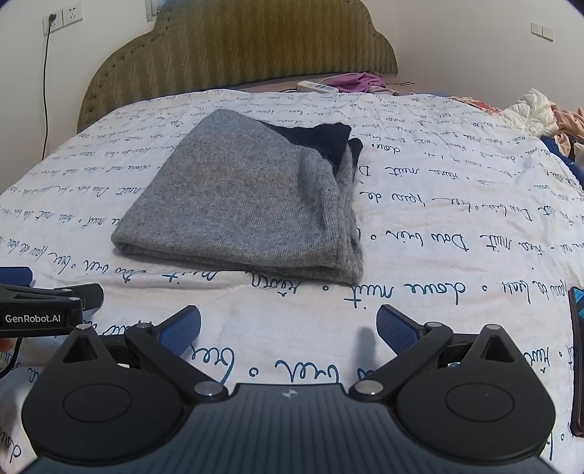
> What's the range from the camera to pixel <77, 276>?
Close to 0.187 metres.
> Say the depth of pixel <403, 176>.
Around 0.311 metres.
> Which lies at the greater depth: pixel <451, 82> or the white power strip @ <318, 86>?
The farther one is pixel <451, 82>.
> What's the camera's distance to pixel <100, 170>?
Looks like 0.361 metres.
> Tell me the distance from the camera to pixel <185, 202>.
Roughly 0.231 metres from the viewpoint.
> What is the distance between the camera and pixel <292, 13>?
It's about 1.019 metres away.
